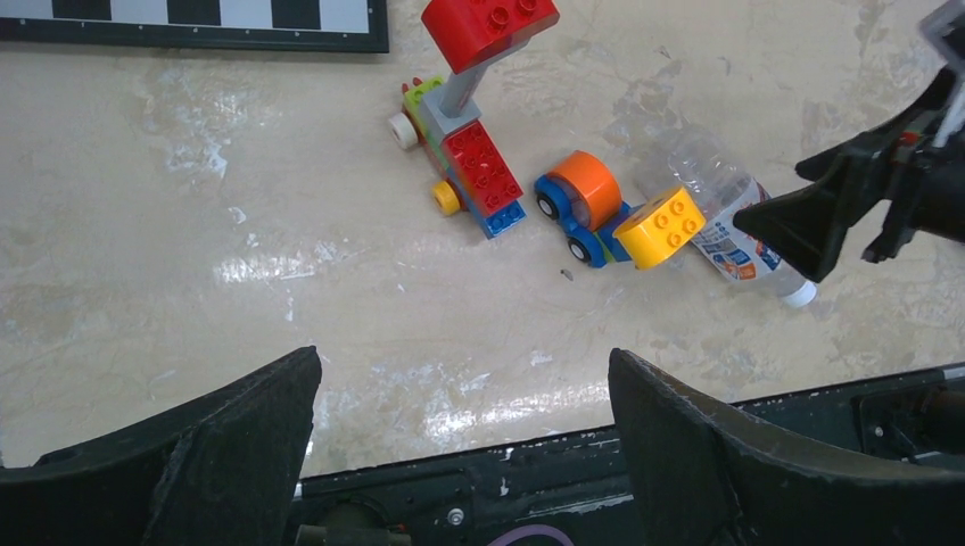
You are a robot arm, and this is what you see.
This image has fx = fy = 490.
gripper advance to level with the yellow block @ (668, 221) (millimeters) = 168
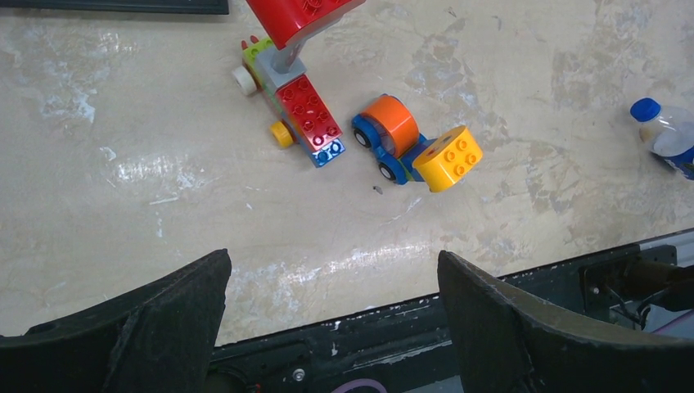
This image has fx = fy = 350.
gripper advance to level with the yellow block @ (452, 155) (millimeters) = 153
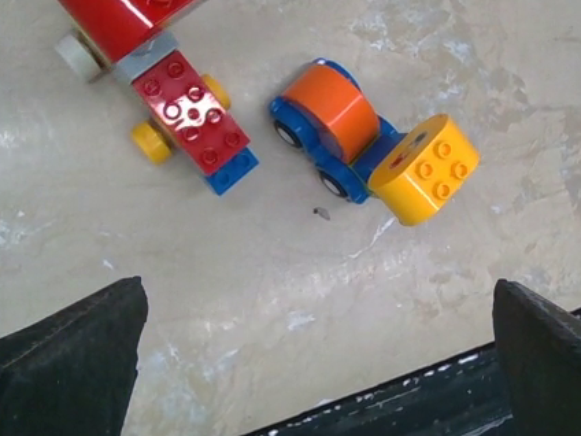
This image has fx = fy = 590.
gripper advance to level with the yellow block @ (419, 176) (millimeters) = 139
